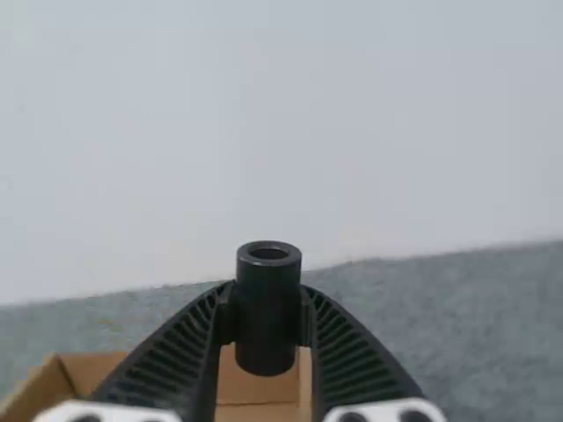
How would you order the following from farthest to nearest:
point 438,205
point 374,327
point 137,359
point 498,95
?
point 438,205 > point 498,95 > point 374,327 > point 137,359

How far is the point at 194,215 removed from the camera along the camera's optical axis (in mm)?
345

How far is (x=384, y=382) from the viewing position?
0.264 feet

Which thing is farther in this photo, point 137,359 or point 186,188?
point 186,188

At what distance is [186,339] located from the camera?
0.306 feet

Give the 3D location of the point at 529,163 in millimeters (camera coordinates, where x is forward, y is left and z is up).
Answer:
(344, -206, 41)

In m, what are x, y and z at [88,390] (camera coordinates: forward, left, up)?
(0.232, 0.118, -0.105)

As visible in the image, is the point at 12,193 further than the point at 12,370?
Yes

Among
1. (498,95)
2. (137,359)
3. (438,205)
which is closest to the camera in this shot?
(137,359)

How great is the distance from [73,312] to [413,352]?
0.924ft

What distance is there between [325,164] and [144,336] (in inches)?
7.77

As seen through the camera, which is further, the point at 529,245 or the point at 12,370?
the point at 529,245

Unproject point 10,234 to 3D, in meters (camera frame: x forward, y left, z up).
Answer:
(0.342, 0.241, -0.020)

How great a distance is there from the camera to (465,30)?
30.2 cm

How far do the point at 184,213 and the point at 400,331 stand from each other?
7.83 inches

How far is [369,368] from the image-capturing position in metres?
0.09

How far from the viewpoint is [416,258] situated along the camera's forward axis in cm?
36.3

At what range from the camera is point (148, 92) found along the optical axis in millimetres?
306

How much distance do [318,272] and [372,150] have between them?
0.386 ft

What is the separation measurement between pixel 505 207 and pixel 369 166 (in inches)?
5.17

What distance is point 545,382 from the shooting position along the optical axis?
0.719 ft

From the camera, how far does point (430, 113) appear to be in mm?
324

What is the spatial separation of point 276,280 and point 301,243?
25.3 cm
